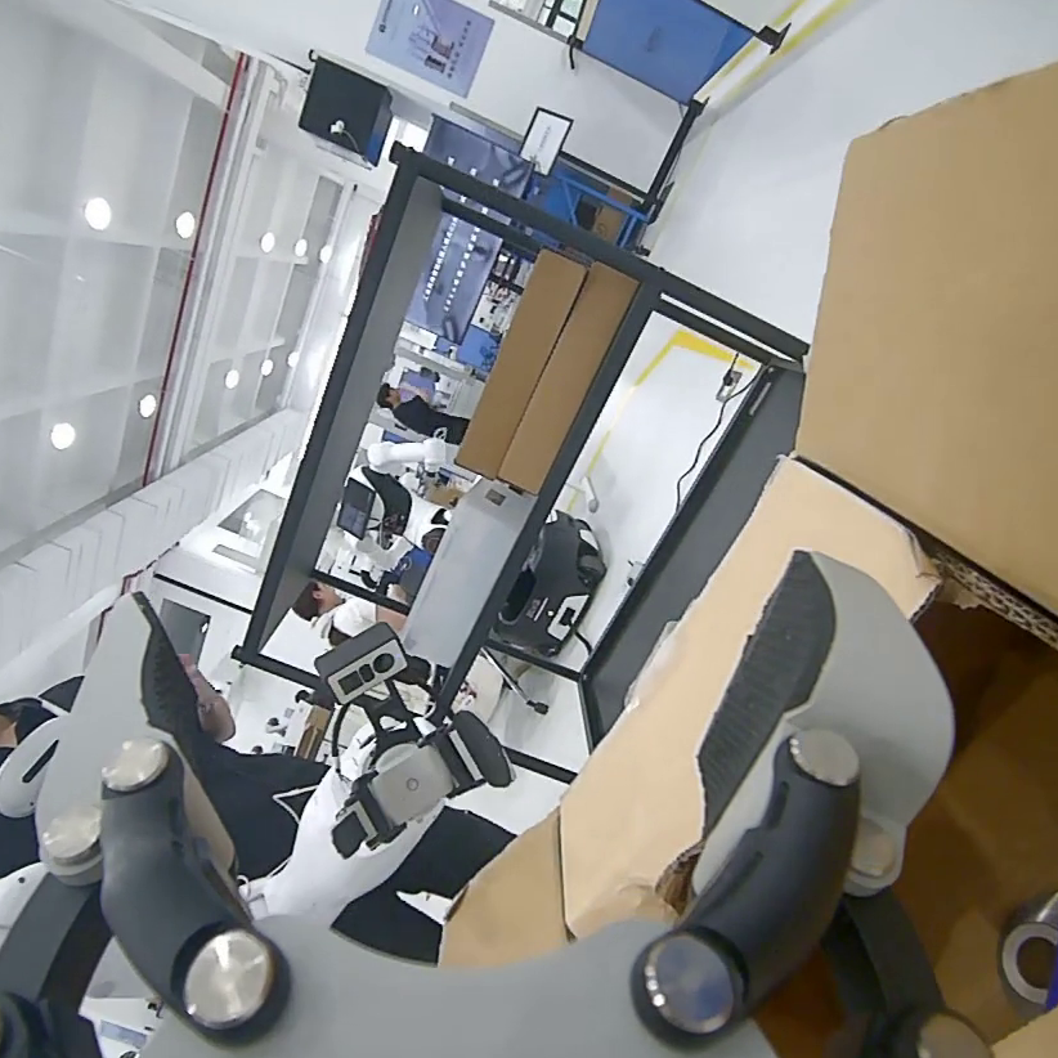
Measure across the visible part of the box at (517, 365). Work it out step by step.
Real size ~ 30.0 cm
Endpoints: (472, 470), (565, 258)
Size in the image = sqrt((565 - 472)**2 + (470 - 258)**2) = 232 px
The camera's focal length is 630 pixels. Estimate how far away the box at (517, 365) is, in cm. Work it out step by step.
Depth = focal length * real size / size in the image = 630 * 30.0 / 232 = 81.5 cm
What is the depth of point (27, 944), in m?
0.07
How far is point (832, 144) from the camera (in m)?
1.92
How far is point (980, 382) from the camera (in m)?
0.16
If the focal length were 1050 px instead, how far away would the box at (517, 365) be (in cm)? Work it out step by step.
Depth = focal length * real size / size in the image = 1050 * 30.0 / 232 = 135.8 cm
